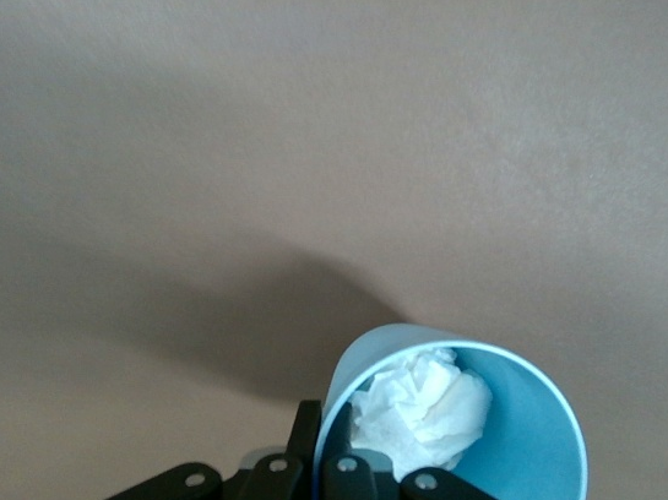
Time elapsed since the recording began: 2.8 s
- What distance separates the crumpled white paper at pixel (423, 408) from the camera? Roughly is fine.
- approx. 7 inches
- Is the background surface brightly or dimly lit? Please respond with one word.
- Dimly
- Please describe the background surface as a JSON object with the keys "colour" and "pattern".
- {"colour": "greyish beige", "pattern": "plain"}
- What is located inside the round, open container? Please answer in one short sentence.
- A crumpled white tissue or paper is inside the container.
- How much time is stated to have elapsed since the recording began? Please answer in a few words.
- 2.8 seconds
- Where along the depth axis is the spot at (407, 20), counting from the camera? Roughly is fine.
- approx. 7 inches
